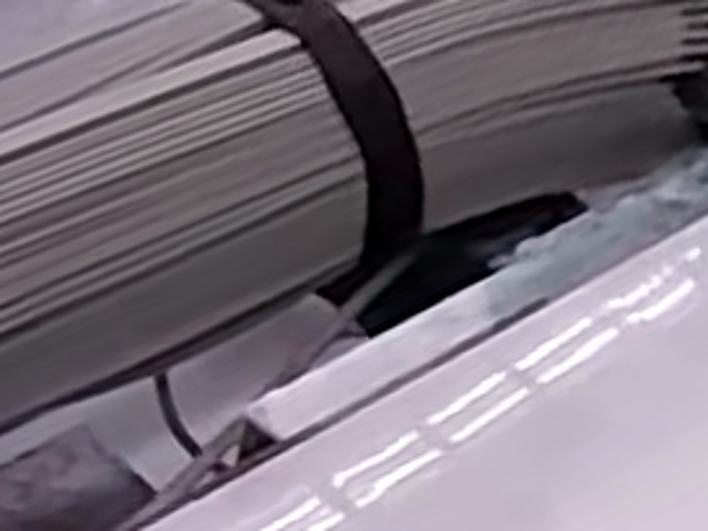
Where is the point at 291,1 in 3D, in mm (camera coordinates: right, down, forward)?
(-46, -191, 1234)

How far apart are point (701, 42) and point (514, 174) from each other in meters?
0.172

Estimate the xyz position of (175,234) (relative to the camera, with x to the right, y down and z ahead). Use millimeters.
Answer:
(-119, -21, 1117)

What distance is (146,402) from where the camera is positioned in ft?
6.043

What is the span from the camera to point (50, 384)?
112.0cm

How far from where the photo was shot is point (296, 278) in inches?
47.57

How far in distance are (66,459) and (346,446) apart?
0.517 m

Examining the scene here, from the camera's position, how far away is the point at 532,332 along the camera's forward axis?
984mm

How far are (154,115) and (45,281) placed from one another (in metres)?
0.154

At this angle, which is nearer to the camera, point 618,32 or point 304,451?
point 304,451

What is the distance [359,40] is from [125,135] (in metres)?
0.182

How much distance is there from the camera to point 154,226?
43.72 inches

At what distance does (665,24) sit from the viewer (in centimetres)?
130.5

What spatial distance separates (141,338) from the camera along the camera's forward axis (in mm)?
1142

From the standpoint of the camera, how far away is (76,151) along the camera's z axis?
1.127 m

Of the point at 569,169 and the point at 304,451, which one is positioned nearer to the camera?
the point at 304,451

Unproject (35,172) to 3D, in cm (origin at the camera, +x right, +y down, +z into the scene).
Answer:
(-21.3, -6.3, 111.2)

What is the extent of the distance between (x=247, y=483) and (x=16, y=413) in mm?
303

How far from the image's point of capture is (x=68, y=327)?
1.098 m

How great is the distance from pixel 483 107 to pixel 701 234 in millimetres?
242
